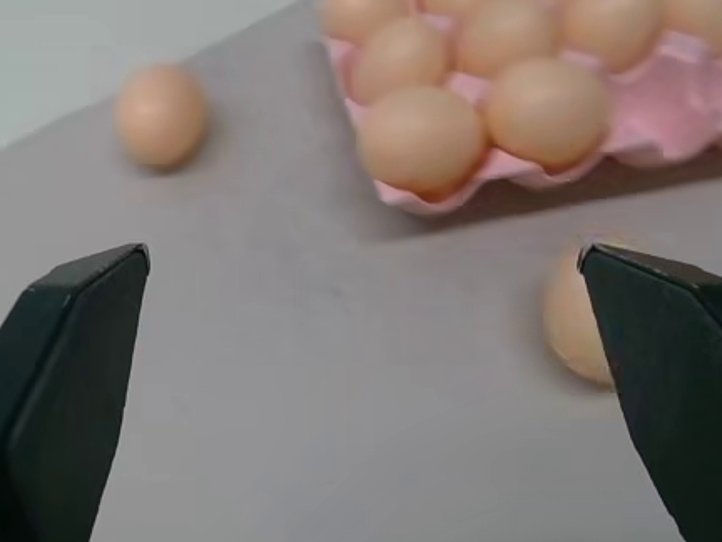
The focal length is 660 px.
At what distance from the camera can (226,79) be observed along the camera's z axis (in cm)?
31.5

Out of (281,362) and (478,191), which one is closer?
(281,362)

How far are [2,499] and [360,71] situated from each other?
0.776 feet

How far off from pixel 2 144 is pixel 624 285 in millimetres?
285

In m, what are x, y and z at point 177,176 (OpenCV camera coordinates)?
(-0.079, -0.041, 0.276)

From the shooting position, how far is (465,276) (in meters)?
0.241

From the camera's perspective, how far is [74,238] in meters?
0.254

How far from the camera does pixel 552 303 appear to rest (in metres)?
0.210

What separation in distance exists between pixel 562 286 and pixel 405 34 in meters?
0.121

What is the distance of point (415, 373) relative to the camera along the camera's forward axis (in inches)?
8.50

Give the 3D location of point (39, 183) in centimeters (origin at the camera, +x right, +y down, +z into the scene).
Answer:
(-14.0, -3.8, 27.3)

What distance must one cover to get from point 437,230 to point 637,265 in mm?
163

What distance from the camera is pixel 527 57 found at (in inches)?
10.34

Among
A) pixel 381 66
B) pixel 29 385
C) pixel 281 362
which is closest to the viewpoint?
pixel 29 385

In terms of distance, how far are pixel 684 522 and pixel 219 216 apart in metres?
0.208

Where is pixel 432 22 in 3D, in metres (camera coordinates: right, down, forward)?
(0.031, -0.110, 0.290)

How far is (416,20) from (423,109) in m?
0.056

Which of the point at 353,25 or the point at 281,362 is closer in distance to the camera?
the point at 281,362

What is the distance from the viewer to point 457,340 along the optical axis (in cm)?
22.4

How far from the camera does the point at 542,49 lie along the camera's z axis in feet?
0.867

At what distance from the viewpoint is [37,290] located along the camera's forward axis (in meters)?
0.075

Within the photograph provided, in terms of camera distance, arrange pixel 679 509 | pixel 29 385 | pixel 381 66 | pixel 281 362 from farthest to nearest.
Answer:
pixel 381 66 > pixel 281 362 > pixel 679 509 > pixel 29 385

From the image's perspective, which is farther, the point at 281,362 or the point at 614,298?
the point at 281,362
